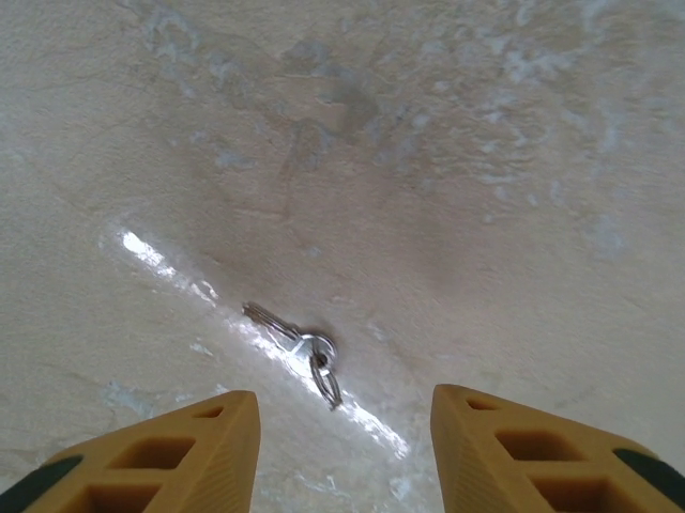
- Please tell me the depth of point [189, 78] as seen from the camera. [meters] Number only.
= 0.095
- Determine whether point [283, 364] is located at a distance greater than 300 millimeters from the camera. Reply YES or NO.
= NO
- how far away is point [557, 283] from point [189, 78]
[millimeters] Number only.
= 109
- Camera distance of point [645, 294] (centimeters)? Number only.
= 11.9
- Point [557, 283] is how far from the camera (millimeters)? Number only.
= 116
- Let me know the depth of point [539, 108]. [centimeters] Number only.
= 10.0
